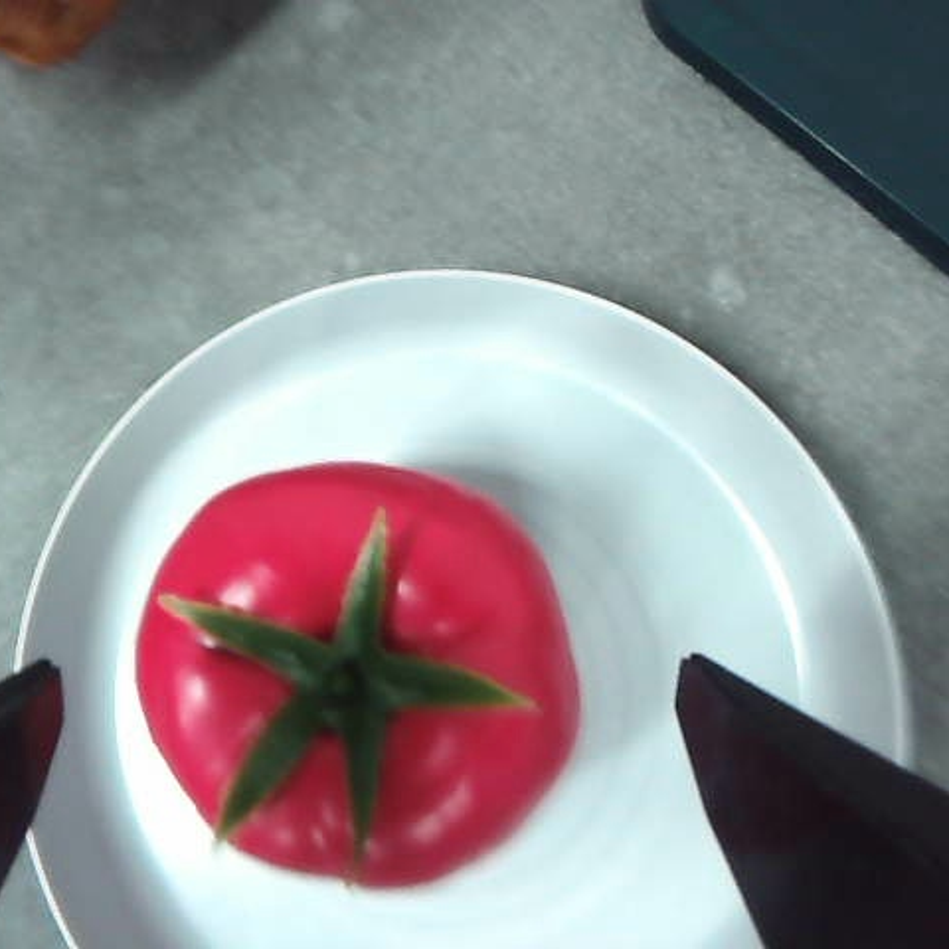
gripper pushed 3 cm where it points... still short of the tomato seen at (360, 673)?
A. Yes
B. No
B.
